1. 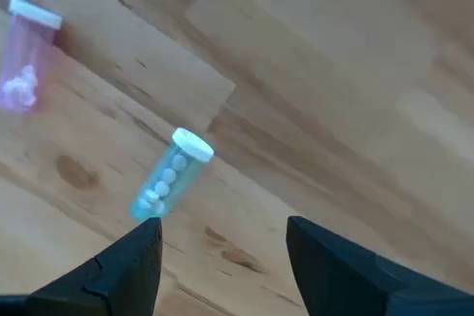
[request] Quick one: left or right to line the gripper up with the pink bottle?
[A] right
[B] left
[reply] [B]
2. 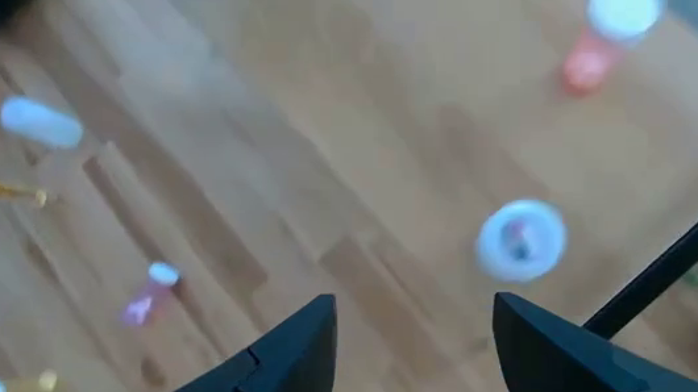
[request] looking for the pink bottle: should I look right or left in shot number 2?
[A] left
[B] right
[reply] [A]
